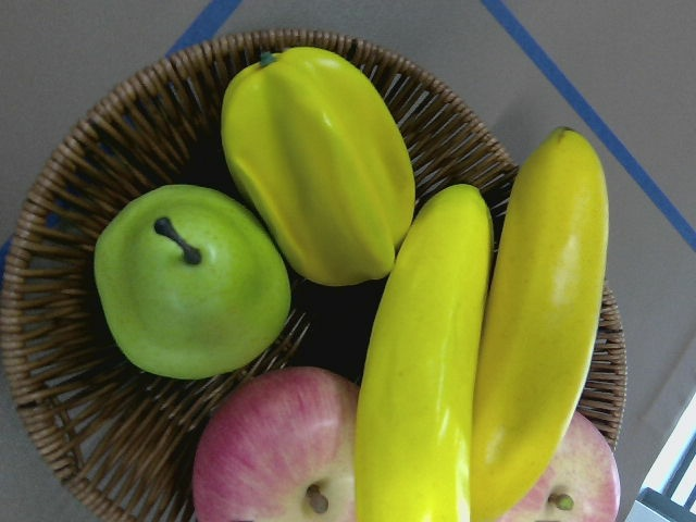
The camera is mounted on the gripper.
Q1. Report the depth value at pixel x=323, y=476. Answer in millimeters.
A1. about 187 mm

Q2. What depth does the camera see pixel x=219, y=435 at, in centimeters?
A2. about 19.0 cm

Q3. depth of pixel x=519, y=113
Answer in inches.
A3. about 11.4 in

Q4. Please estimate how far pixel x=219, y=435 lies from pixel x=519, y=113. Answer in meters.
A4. about 0.234 m

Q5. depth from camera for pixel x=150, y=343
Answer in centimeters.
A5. about 17.2 cm

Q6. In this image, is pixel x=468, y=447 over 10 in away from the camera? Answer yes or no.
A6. no

